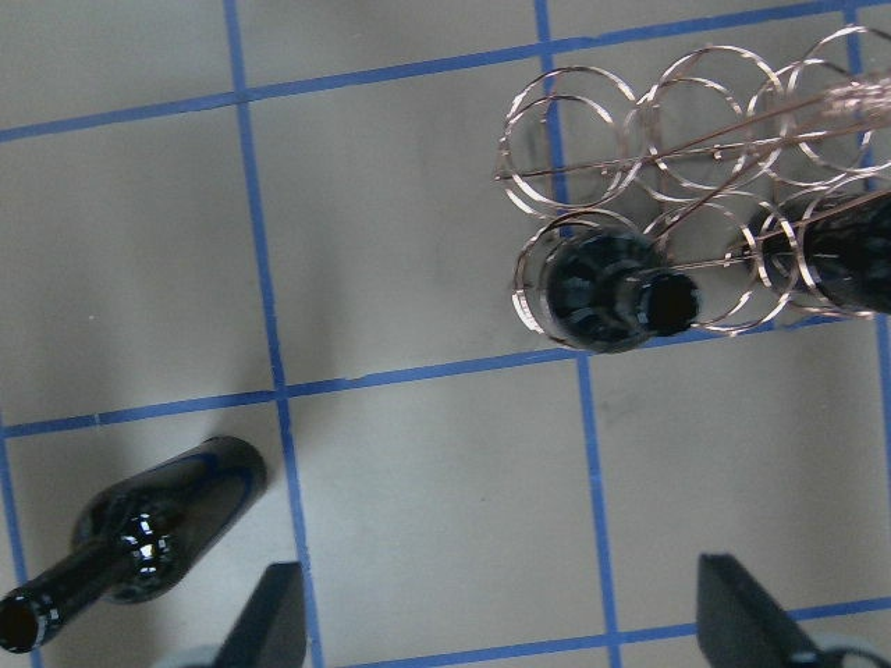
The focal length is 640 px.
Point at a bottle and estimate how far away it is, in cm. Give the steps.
Location: (144, 529)
Edge pixels: (101, 493), (153, 597)
Size in pixels = √((153 - 101)² + (597 - 493)²) = 116 px
Physical size ≈ 6.7 cm
Distance from the camera = focal length × physical size / size in pixels = 640 × 6.7 / 116 = 37.0 cm
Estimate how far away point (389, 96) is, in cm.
50.6
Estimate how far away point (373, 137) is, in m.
0.508
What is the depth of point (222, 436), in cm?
52.6
